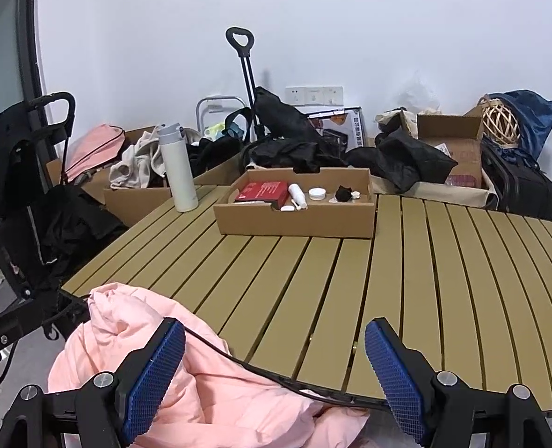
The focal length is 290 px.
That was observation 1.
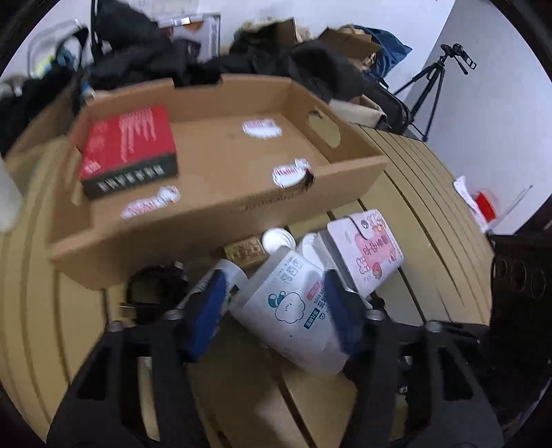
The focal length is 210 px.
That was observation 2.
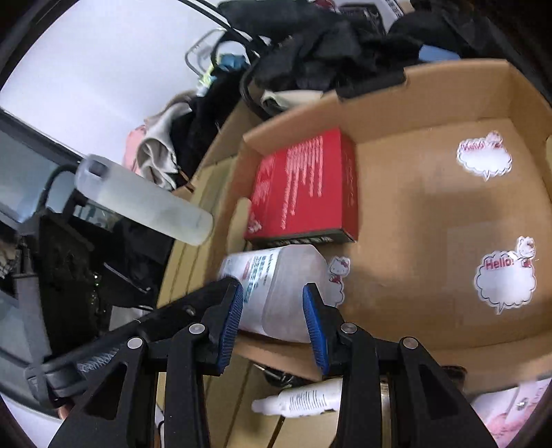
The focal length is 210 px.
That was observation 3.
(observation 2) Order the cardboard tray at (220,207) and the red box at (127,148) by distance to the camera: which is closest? the cardboard tray
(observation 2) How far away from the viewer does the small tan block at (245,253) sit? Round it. 0.17 metres
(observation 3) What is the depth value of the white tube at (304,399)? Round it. 0.12 metres
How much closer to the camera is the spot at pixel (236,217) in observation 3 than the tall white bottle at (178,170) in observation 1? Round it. 0.46 metres
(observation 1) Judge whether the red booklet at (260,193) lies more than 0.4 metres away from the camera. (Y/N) Y
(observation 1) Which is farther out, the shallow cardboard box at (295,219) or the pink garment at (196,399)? the shallow cardboard box
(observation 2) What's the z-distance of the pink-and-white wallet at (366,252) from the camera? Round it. 0.18 metres
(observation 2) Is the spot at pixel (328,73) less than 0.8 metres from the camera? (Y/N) Y
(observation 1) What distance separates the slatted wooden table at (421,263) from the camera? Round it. 0.44 metres
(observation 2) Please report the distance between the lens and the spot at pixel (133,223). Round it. 0.10 metres
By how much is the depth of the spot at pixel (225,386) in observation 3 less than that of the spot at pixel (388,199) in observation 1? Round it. 0.46 metres
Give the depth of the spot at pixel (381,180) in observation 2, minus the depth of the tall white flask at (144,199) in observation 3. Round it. 0.06 metres
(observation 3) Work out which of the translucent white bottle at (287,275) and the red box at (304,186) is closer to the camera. the translucent white bottle
